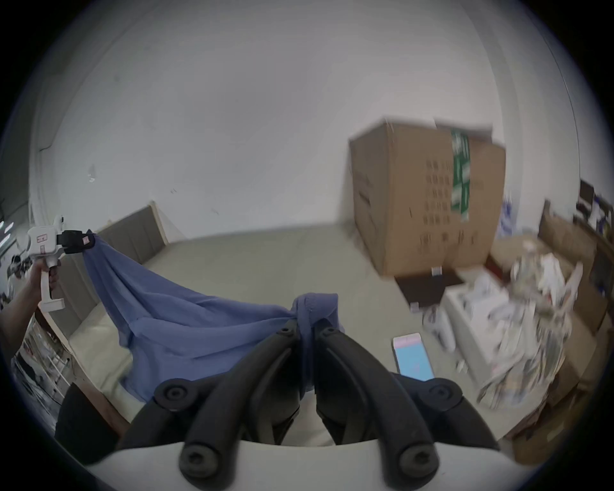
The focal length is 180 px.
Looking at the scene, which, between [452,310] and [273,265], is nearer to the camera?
[452,310]

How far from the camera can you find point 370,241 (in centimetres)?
74.3

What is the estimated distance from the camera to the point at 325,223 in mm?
1166

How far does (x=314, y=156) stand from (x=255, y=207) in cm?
50.0

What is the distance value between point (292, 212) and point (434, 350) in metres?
1.03

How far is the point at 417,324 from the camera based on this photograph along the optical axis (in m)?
0.41

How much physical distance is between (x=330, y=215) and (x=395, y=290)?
71.0cm

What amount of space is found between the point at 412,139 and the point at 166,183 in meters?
1.54

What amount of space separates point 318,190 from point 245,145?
539 mm

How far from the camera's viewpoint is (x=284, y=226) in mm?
1192

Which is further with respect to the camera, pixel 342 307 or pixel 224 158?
pixel 224 158

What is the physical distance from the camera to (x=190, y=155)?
98.7 cm

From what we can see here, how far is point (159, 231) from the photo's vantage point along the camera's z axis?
1.18 meters

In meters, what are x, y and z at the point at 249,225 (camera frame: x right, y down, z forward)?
(-0.390, -0.141, 1.198)

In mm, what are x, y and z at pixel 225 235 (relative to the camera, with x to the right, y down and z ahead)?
(-566, -70, 1184)

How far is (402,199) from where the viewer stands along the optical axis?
1.587 feet

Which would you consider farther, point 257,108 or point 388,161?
point 257,108

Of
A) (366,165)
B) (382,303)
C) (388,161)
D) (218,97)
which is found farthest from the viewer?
(218,97)

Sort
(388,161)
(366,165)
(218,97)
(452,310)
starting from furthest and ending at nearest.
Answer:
(218,97) → (366,165) → (388,161) → (452,310)

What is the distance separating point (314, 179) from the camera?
105.5 cm

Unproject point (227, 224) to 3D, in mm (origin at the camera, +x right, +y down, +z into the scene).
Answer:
(-564, -152, 1202)

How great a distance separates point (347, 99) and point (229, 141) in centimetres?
76.5

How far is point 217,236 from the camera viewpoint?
1207 millimetres
